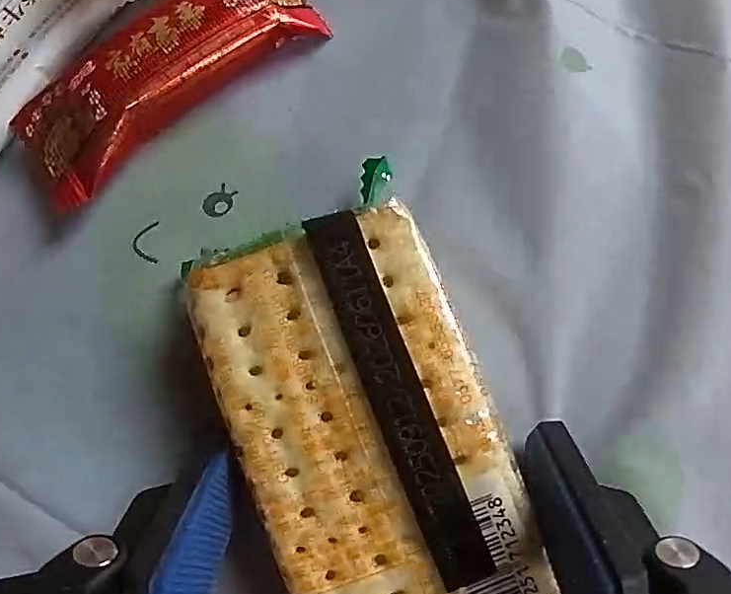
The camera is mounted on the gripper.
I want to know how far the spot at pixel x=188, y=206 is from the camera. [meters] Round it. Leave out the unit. 0.13
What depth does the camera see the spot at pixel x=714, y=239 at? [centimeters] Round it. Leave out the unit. 12
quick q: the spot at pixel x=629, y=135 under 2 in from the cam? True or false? false
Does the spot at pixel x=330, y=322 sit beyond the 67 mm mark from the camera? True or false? true
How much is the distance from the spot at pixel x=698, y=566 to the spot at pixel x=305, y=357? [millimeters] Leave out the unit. 75
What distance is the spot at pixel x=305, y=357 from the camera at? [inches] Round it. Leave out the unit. 4
